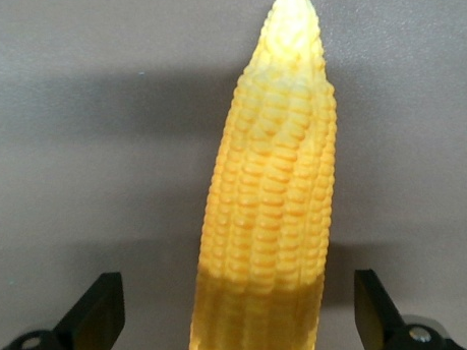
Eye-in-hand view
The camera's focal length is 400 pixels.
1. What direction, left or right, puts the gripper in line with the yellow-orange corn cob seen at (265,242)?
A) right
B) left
A)
